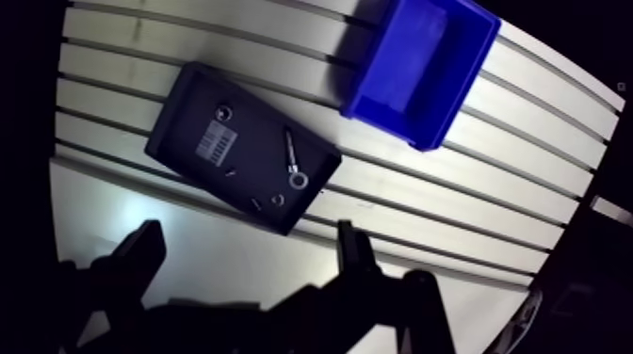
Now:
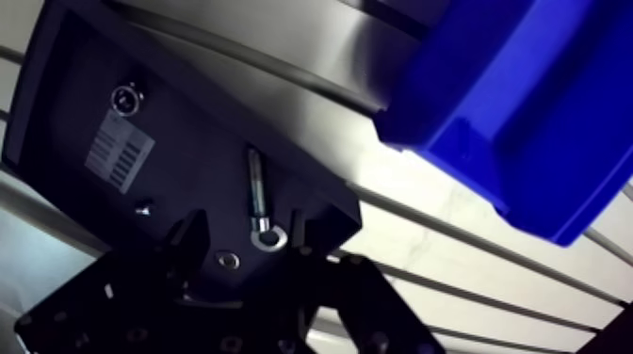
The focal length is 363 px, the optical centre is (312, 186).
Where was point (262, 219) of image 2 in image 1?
[294, 166]
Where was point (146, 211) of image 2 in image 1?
[232, 173]
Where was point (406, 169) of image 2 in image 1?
[364, 134]
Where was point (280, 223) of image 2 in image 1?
[303, 171]
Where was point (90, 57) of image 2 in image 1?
[201, 94]
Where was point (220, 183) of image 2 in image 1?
[272, 152]
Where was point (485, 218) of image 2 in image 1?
[414, 158]
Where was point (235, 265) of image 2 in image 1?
[282, 202]
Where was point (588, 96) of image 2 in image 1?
[446, 78]
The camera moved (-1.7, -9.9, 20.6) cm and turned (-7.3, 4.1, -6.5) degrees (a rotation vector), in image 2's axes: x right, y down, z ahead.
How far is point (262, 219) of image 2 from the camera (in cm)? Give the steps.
Match in image 1: (294, 166)
Lens distortion: small
Corrected for the turn = (294, 166) rotated by (7.3, -4.1, 6.5) degrees = (272, 115)
Disparity in y = 115 − 219 = -104 px
Pixels from centre = 115 − 186 = -71 px
Depth = (focal length × move down − pixels from centre × move ahead) / disparity = (363 × (-9.9) − (-71) × 20.6) / (-104) = (-3593.7 − (-1462.6)) / (-104) = -2131.1 / (-104) = 20.5 cm
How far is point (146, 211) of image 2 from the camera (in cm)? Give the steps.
Match in image 1: (232, 173)
Lens distortion: too large to triangulate
Depth by eye ≈ 21.2 cm
